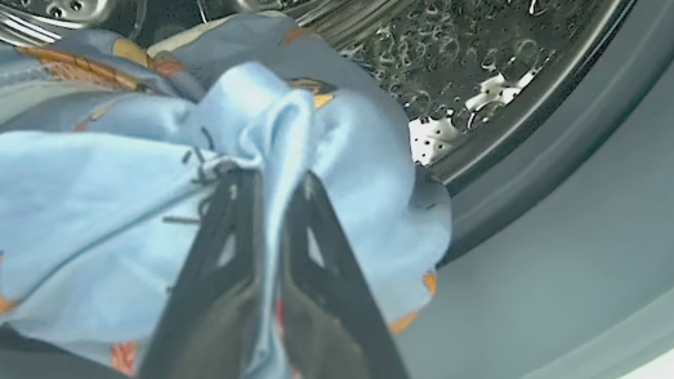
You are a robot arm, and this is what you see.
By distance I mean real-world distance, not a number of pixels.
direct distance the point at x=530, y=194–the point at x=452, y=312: 45 mm
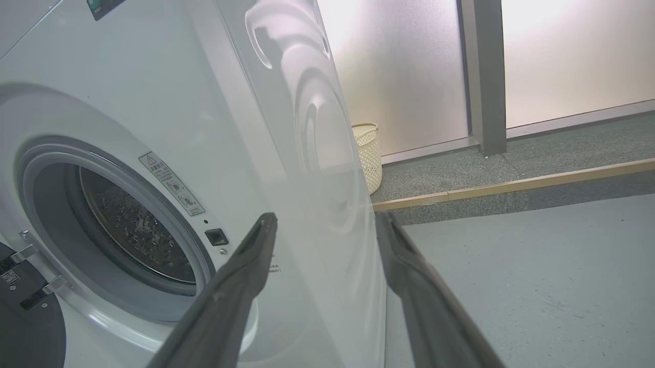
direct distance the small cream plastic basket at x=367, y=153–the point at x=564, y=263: 629 mm
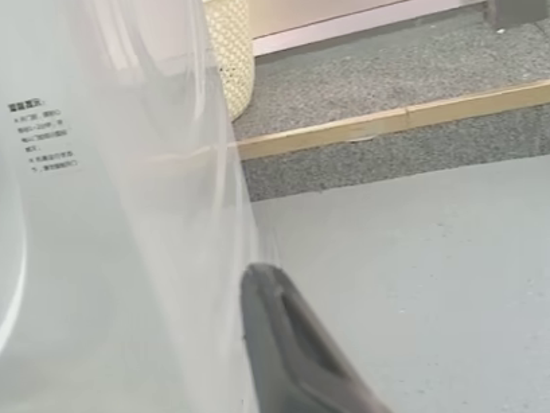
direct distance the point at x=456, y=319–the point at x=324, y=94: 474 mm
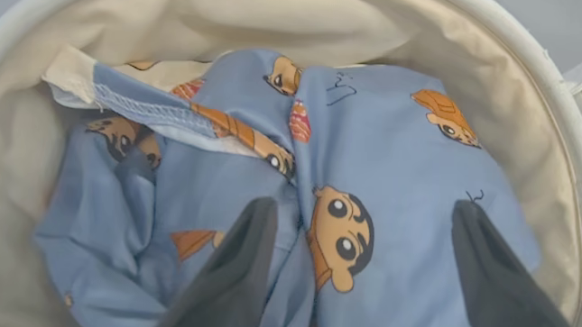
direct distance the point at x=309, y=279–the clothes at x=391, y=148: 73 mm
